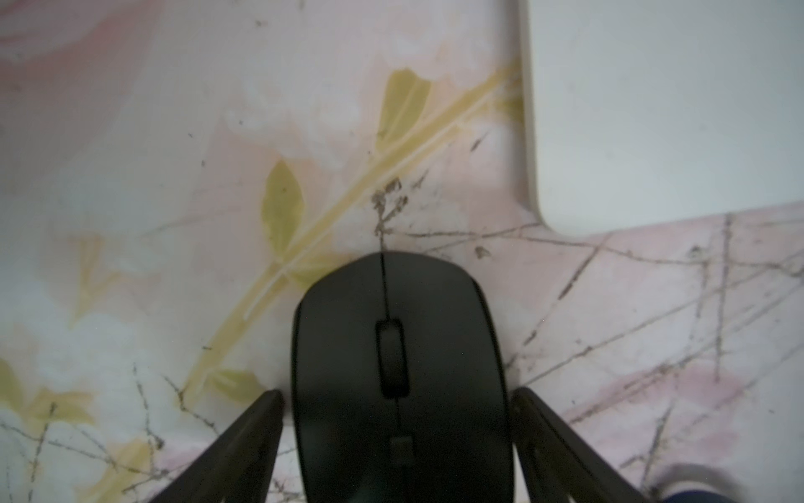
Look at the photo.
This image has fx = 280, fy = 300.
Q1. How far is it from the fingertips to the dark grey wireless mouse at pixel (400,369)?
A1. Straight-line range from the fingertips to the dark grey wireless mouse at pixel (400,369): 2.2cm.

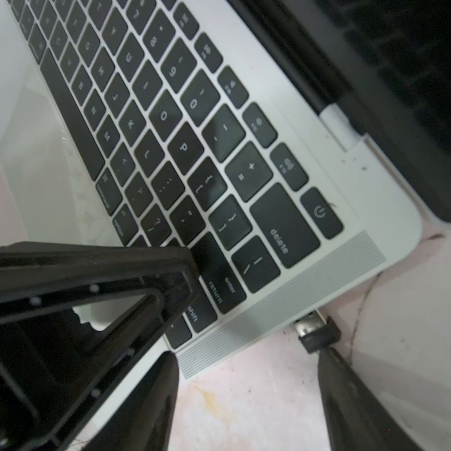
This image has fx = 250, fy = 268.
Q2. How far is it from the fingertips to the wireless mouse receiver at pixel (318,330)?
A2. Straight-line range from the fingertips to the wireless mouse receiver at pixel (318,330): 2.9cm.

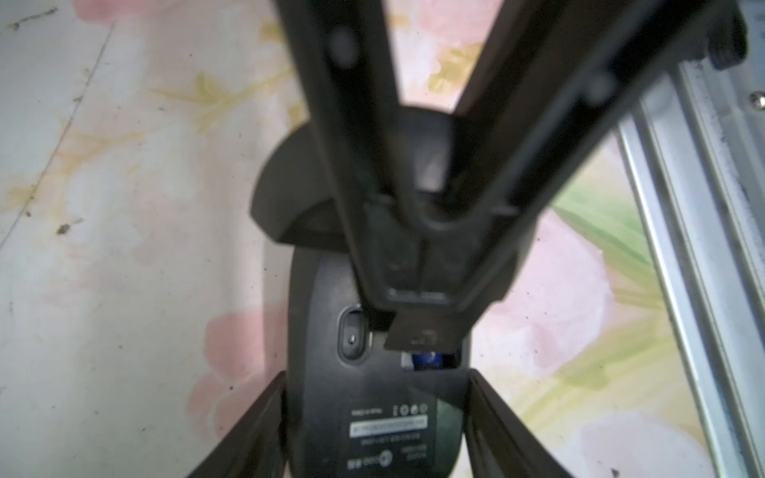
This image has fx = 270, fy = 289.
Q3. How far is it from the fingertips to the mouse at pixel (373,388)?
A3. Straight-line range from the fingertips to the mouse at pixel (373,388): 2.6cm.

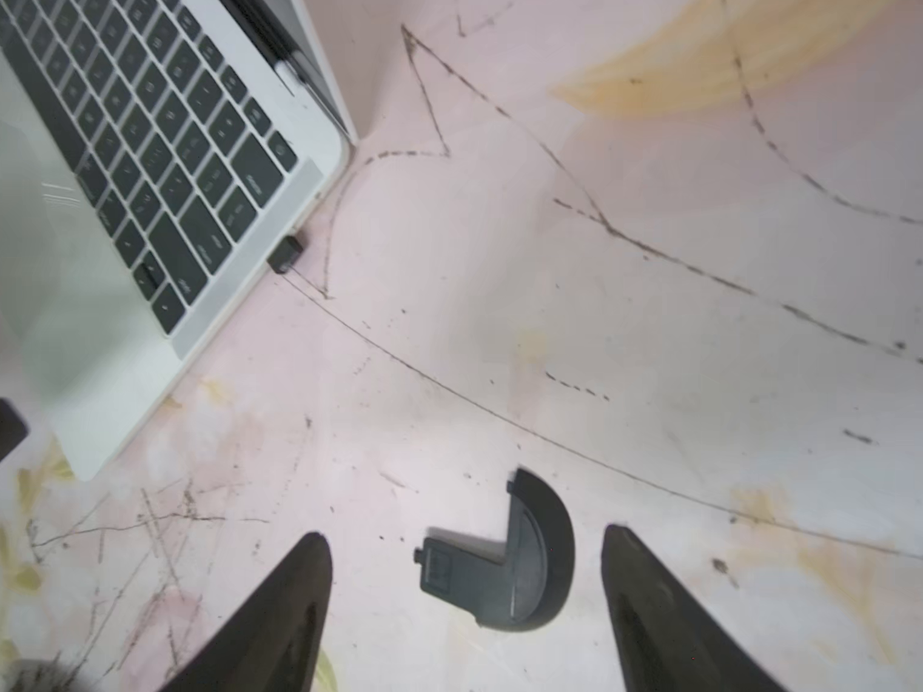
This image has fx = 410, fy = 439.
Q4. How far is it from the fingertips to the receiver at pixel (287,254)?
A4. Straight-line range from the fingertips to the receiver at pixel (287,254): 12.5cm.

